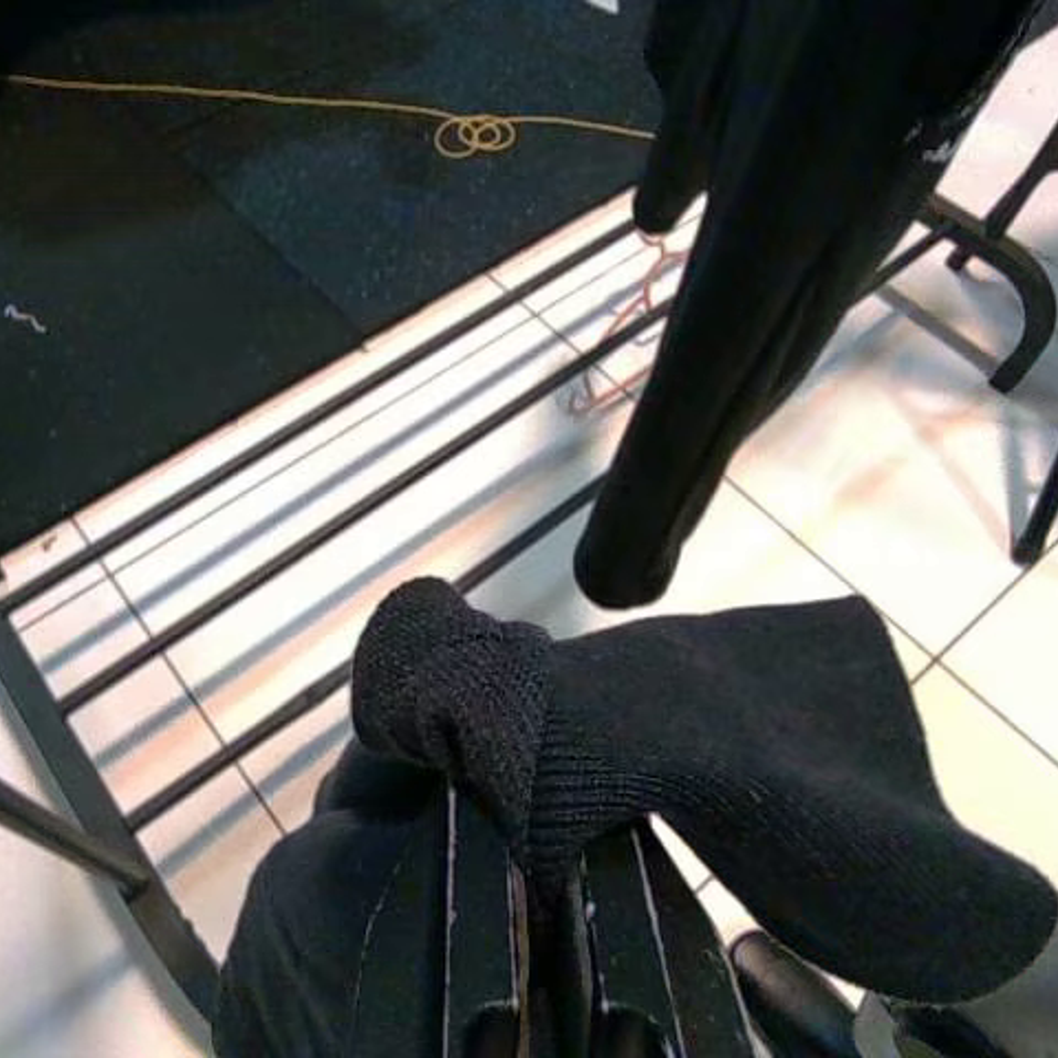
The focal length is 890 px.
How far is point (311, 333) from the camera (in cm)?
101.7
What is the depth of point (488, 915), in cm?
7.5
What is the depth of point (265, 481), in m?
0.936
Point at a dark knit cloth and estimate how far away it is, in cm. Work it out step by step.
Pixel: (761, 728)
Opposite edges: (359, 652), (953, 819)
Size in the image = √((953 - 359)² + (819 - 652)²) = 617 px
Physical size ≈ 7.2 cm
Distance from the camera = focal length · physical size / size in the image = 890 · 7.2 / 617 = 10.4 cm
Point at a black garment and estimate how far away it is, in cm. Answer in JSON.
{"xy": [818, 115], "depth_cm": 29.3}
